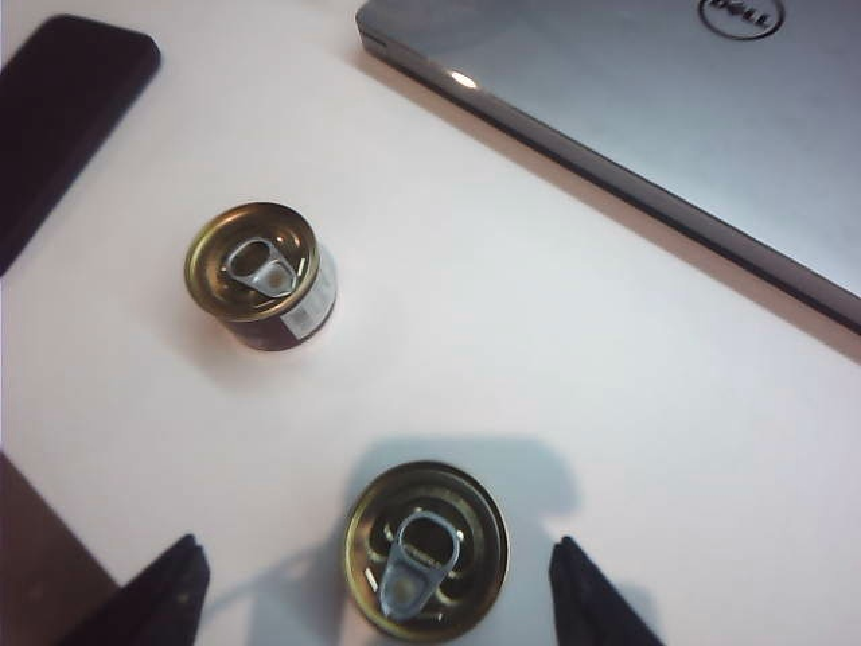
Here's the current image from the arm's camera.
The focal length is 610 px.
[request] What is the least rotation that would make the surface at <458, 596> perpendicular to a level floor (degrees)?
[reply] 88 deg.
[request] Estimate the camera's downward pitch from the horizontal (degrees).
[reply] 65 deg.
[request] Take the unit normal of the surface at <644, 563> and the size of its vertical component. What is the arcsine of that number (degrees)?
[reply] 90 deg.
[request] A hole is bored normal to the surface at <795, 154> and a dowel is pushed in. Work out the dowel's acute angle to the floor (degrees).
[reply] 89 deg.
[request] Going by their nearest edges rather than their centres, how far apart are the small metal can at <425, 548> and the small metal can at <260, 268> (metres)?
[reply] 0.076 m.
